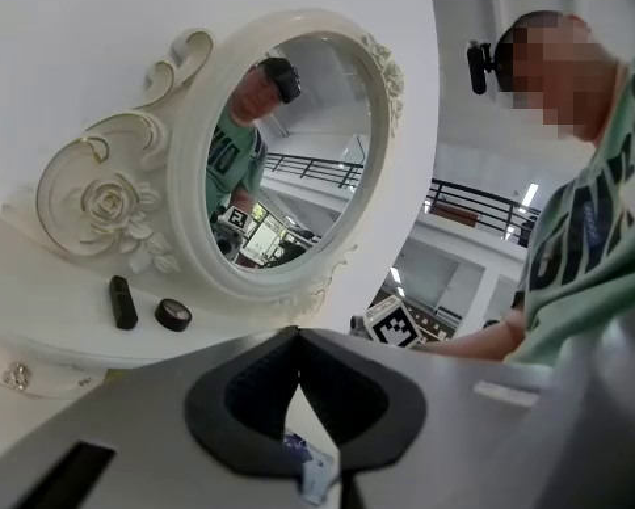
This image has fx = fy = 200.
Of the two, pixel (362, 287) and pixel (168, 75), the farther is pixel (362, 287).
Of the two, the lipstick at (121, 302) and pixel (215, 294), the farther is pixel (215, 294).
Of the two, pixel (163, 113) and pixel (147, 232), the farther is pixel (147, 232).
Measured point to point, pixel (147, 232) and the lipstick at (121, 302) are 9.5 cm apart.
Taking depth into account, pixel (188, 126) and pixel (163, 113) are 3.5 cm apart.
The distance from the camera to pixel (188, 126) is 17.4 cm.
